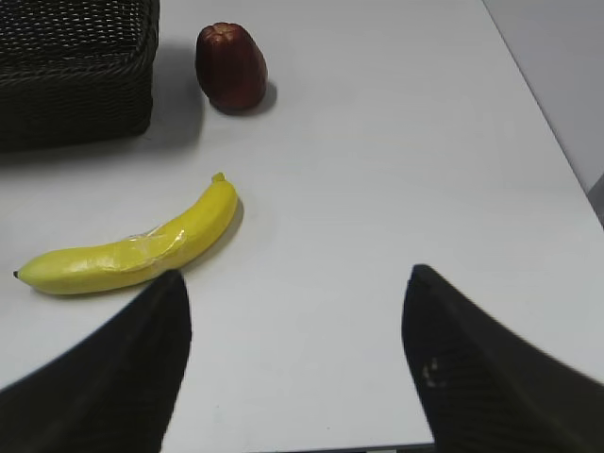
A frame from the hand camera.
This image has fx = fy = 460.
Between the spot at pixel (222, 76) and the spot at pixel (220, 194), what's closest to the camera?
the spot at pixel (220, 194)
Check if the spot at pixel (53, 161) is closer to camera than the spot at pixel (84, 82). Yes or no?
no
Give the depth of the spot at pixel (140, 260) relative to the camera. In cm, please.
37.2 cm
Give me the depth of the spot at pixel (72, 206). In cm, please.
45.8 cm
